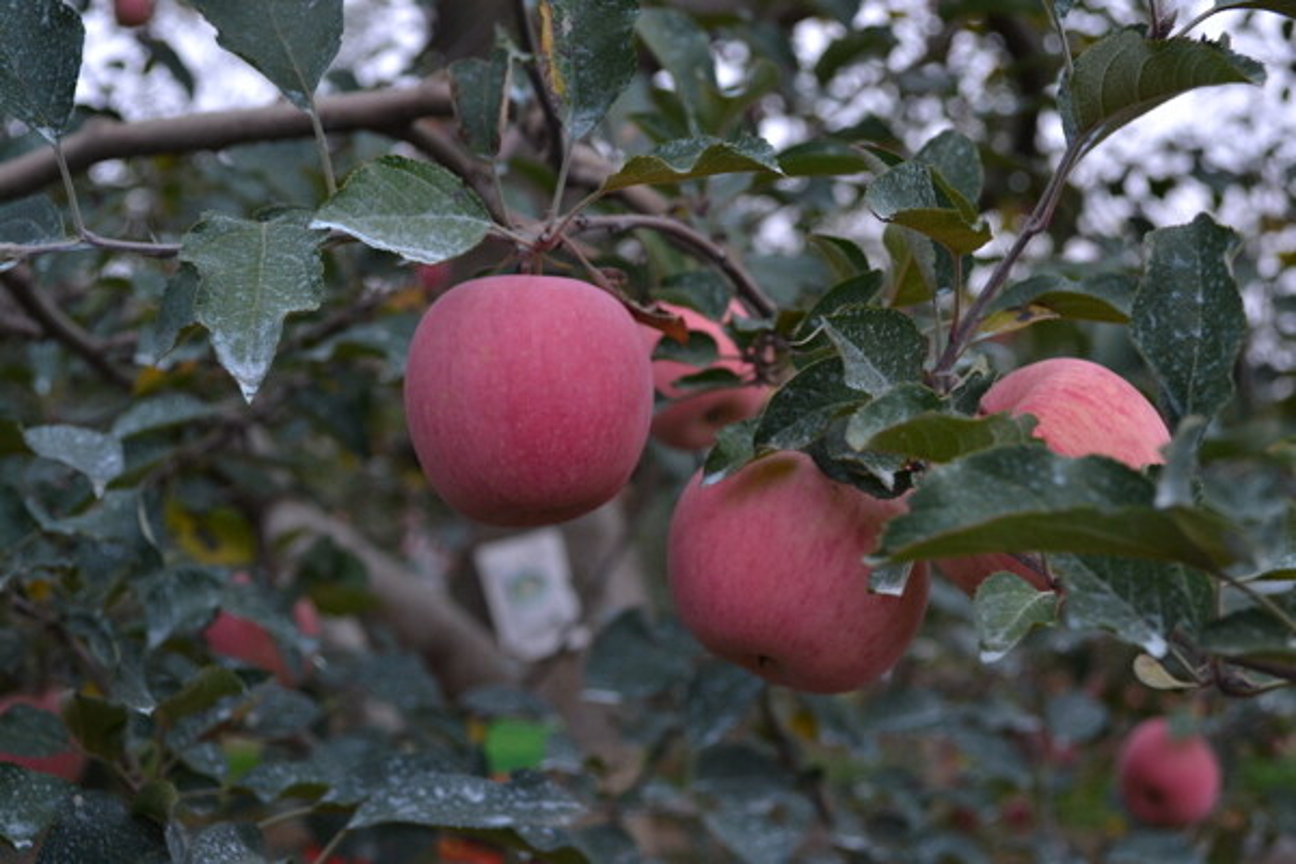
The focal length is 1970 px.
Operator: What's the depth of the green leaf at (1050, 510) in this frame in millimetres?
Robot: Approximately 476 millimetres.
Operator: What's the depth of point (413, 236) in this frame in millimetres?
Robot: Approximately 560 millimetres.
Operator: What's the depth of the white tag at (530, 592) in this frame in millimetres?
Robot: Approximately 1408 millimetres.
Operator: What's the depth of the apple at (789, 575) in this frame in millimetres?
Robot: Approximately 639 millimetres.
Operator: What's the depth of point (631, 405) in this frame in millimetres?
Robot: Approximately 622 millimetres.
